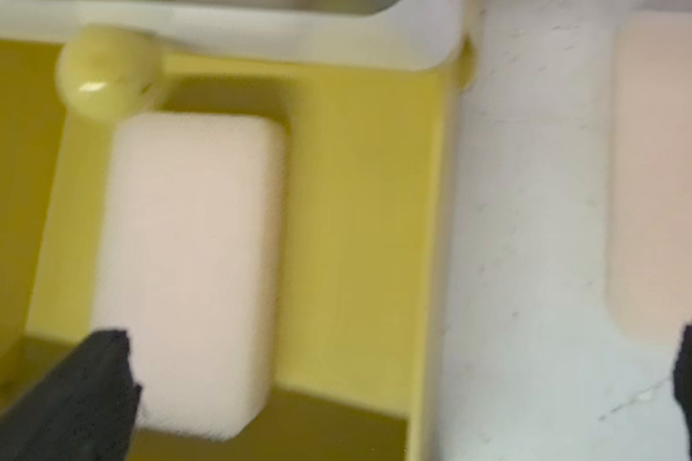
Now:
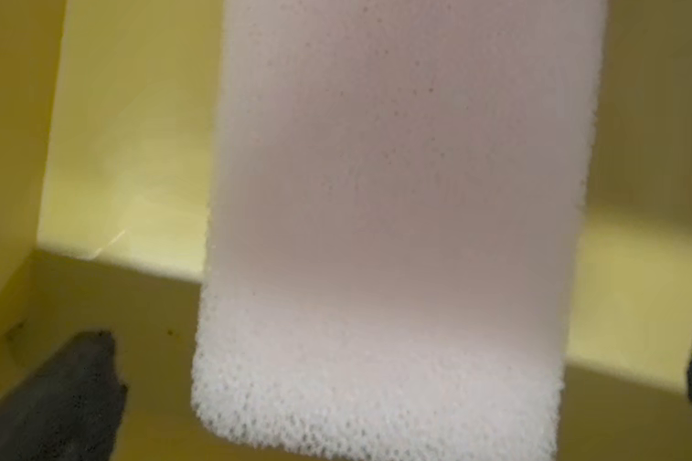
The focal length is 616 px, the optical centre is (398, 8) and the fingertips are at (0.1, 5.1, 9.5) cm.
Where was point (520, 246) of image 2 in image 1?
[220, 305]
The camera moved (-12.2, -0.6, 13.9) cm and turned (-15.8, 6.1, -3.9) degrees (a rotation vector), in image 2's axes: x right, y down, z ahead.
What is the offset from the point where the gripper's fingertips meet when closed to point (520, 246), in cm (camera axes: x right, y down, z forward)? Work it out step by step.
In image 1: (220, 305)
Lens distortion: small
Without the rotation = (220, 305) rotated by (15.8, -6.1, 3.9) degrees = (151, 109)
Parallax in x = 151 - 520 = -369 px
Pixels from centre = 151 - 398 = -247 px
Depth = (focal length · move right - pixels from centre · move ahead) / parallax = (616 · (-12.2) - (-247) · 13.9) / (-369) = (-7515.2 - (-3433.3)) / (-369) = -4081.9 / (-369) = 11.1 cm
Right of the camera ≈ 2.2 cm
Down from the camera ≈ 4.0 cm
From the fingertips = (right, down, depth) - fingertips = (2.2, 4.0, 11.1) - (0.1, 5.1, 9.5) = (2.1, -1.1, 1.6) cm
Between the fingers? no
